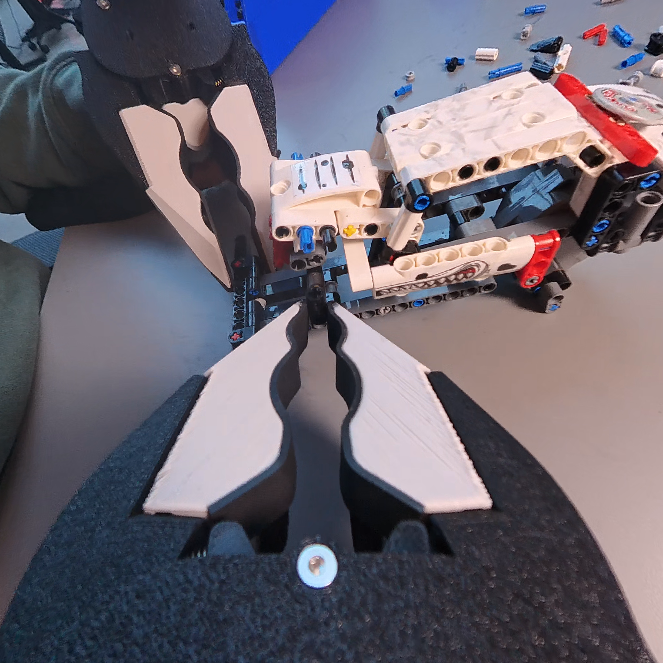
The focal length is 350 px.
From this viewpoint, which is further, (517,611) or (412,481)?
(412,481)

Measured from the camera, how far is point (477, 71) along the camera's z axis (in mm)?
295

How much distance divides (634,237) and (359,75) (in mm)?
302

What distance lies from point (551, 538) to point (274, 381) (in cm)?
6.5

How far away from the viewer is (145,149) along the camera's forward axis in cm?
18.0

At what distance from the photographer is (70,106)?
0.26 meters

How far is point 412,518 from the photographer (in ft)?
0.21

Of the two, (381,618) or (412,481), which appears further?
(412,481)

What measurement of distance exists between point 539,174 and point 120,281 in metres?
0.28

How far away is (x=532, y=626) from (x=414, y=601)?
0.59 inches

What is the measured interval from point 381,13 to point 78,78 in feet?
1.04

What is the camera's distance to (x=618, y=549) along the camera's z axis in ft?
0.41

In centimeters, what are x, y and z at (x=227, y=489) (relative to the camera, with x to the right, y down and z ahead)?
(-2.0, 3.0, 6.5)

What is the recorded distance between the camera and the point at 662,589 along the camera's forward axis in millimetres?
117

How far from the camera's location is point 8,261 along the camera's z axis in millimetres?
290

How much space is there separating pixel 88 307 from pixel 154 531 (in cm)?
26.3

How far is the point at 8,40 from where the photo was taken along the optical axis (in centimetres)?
330.6

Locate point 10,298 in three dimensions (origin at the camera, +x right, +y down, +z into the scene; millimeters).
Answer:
(-250, -24, 265)

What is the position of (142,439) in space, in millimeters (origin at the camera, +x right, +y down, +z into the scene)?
(-41, 24, 74)

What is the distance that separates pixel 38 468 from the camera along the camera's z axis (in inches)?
7.83
